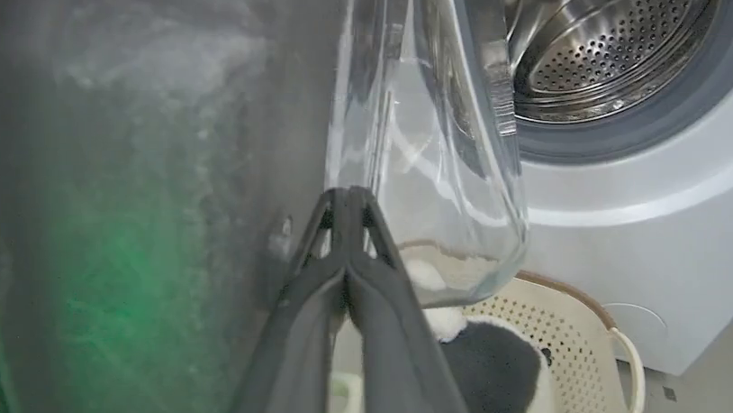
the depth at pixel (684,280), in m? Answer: about 0.549 m
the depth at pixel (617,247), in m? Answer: about 0.549 m
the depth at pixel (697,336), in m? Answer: about 0.596 m
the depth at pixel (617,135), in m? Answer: about 0.493 m
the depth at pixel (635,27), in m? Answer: about 0.721 m
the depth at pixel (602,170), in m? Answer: about 0.518 m
